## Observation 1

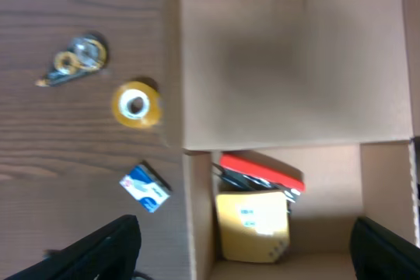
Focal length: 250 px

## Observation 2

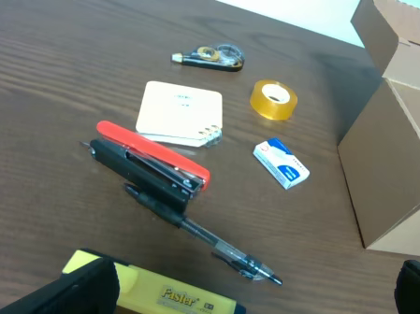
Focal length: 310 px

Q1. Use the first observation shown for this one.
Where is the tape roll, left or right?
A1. left

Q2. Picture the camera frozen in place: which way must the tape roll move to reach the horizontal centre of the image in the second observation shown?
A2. left

